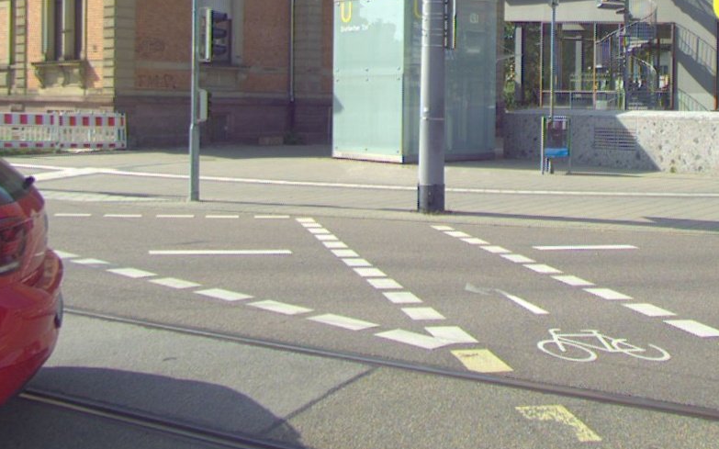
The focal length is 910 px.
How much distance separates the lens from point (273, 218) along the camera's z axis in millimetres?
13217

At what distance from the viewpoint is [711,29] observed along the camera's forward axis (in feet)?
138

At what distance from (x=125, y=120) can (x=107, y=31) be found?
256 cm

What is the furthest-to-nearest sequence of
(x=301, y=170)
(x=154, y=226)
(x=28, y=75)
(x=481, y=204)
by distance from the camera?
1. (x=28, y=75)
2. (x=301, y=170)
3. (x=481, y=204)
4. (x=154, y=226)

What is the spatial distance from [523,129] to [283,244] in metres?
15.3

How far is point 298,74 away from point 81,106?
7316 mm

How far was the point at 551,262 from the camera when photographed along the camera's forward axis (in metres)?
9.61

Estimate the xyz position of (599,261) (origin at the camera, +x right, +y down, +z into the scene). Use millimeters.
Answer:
(2524, 367, 9645)

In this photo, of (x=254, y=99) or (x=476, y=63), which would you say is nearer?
(x=476, y=63)

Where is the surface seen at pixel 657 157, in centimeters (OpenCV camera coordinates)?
(712, -153, 2156)

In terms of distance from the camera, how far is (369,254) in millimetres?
9895

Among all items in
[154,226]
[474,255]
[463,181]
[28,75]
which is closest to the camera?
[474,255]

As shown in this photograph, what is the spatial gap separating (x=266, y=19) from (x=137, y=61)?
520 cm

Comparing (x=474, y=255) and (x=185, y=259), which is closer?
(x=185, y=259)

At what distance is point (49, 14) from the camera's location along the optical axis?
28.7m

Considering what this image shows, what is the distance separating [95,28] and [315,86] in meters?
7.63

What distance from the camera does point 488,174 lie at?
63.9ft

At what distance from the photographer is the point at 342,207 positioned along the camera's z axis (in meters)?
14.7

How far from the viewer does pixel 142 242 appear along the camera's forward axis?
34.1 feet

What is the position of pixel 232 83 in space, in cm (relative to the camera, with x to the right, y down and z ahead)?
(-410, -440, 2926)

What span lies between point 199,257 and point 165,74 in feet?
62.7

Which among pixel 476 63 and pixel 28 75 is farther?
pixel 28 75

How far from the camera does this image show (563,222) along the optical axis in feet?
43.9
